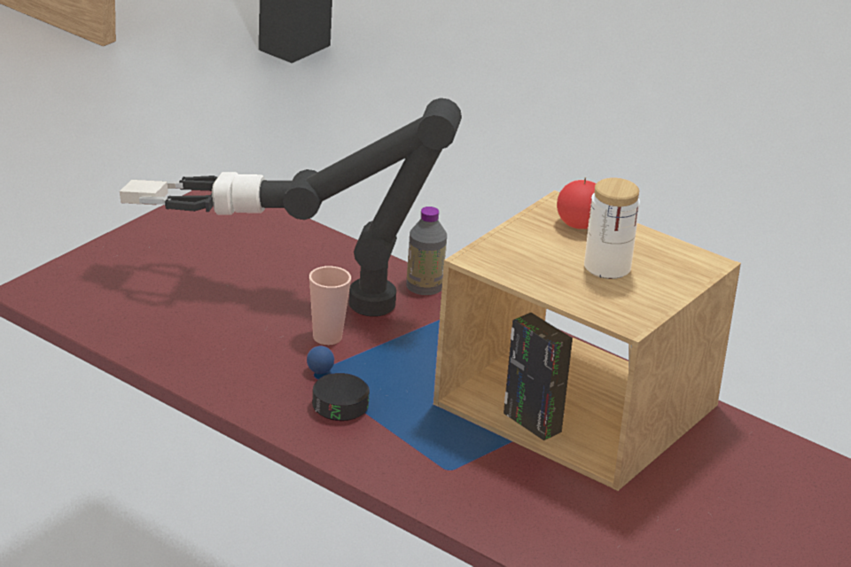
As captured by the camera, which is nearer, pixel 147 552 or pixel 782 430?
pixel 782 430

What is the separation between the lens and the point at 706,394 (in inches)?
119.56

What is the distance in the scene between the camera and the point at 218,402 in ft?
9.886

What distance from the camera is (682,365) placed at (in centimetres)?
291.4

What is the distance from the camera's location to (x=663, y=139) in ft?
18.428

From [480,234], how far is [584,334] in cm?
50.8

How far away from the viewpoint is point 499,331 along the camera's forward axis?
311.9 centimetres

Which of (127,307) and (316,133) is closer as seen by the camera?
(127,307)

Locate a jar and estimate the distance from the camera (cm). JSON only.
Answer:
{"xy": [612, 228], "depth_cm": 284.7}

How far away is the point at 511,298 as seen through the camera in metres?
3.113

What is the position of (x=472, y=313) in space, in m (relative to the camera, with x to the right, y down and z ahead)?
(0.070, 0.045, 3.023)

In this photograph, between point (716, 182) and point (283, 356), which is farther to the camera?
point (716, 182)

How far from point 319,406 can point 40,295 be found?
0.554 metres

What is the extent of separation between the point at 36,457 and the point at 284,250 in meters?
1.026

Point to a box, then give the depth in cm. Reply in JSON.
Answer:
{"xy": [537, 376], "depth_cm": 292.7}

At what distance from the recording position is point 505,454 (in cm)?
294.5

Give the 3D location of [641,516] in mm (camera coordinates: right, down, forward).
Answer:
(304, 328, 2837)

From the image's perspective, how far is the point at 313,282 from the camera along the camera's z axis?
3.115 meters

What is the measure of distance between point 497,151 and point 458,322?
8.310ft
